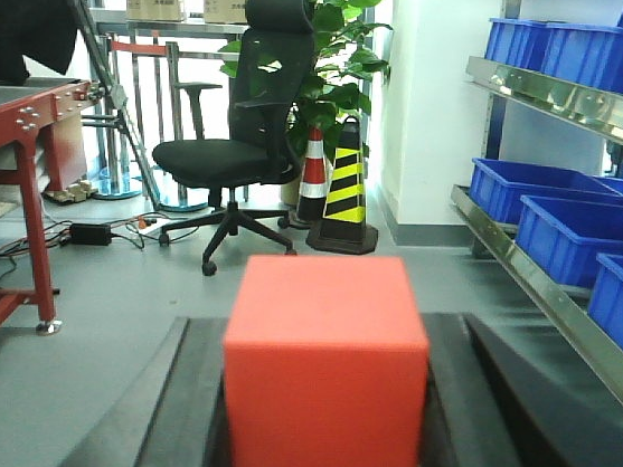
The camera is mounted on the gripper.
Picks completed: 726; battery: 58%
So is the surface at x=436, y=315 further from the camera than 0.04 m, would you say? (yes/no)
Yes
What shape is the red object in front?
A rectangular block
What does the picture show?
A red block sits between dark gripper fingers in a room with an office chair, striped cones, a plant and shelves of blue bins.
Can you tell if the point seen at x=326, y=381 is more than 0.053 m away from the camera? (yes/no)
Yes
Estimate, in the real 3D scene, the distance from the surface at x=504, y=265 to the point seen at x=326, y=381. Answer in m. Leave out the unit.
1.8
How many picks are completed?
726 picks
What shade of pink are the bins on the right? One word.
Blue
